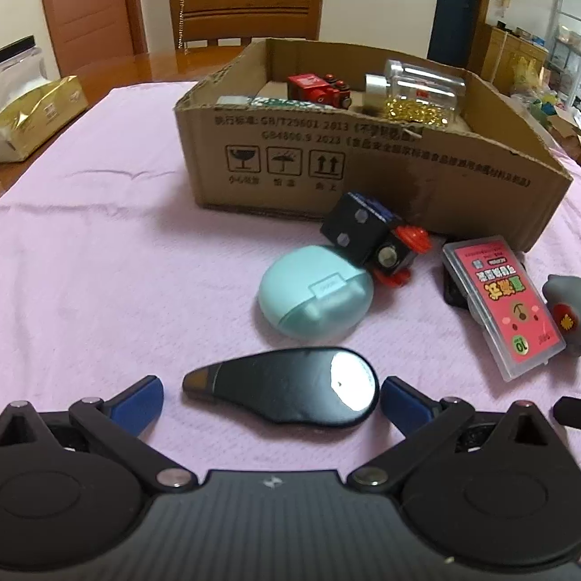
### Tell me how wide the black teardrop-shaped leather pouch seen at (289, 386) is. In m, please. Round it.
roughly 0.03 metres

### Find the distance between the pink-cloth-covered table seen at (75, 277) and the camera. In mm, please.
roughly 187 millimetres

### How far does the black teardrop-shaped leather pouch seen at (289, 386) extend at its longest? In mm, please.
roughly 87 millimetres

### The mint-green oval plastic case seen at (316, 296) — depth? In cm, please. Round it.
roughly 15 centimetres

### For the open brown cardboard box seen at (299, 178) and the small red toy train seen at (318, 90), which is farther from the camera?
the small red toy train

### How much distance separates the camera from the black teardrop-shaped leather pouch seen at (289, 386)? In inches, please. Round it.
roughly 6 inches

